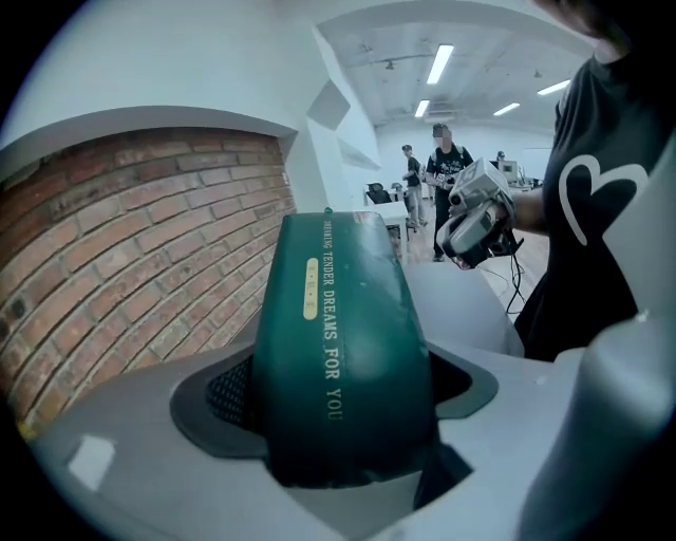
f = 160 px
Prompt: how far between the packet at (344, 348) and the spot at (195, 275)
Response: 50.0 cm

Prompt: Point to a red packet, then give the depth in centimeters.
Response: This photo doesn't show any red packet.

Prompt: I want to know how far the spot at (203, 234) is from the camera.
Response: 38.3 cm

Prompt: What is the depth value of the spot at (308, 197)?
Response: 77.9 cm

